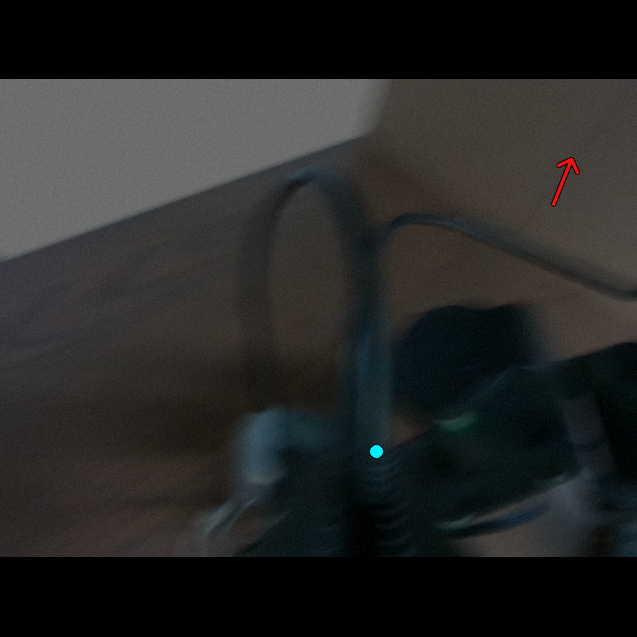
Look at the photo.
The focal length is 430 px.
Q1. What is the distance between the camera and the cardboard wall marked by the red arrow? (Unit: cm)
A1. Looks like 74.6 cm.

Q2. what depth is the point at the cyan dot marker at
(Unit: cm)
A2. I'd estimate 8.1 cm.

